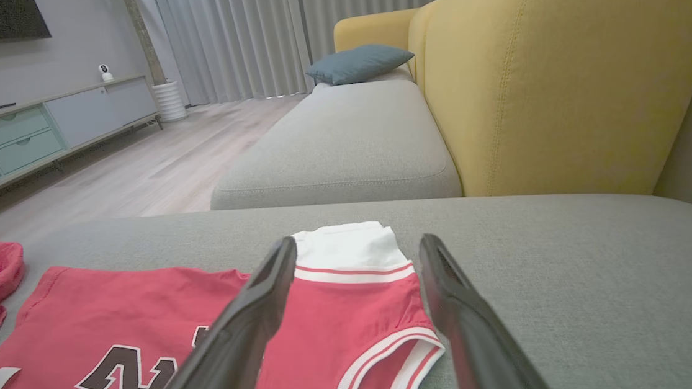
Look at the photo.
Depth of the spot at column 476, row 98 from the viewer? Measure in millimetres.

approx. 549 millimetres

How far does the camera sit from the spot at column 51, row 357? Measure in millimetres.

approx. 252 millimetres

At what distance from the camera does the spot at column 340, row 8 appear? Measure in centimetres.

approx. 339.0 centimetres

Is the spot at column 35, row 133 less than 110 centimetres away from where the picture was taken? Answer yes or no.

no

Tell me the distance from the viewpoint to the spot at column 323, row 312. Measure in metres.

approx. 0.262 metres

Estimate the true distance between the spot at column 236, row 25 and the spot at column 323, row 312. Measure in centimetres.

approx. 404.5 centimetres

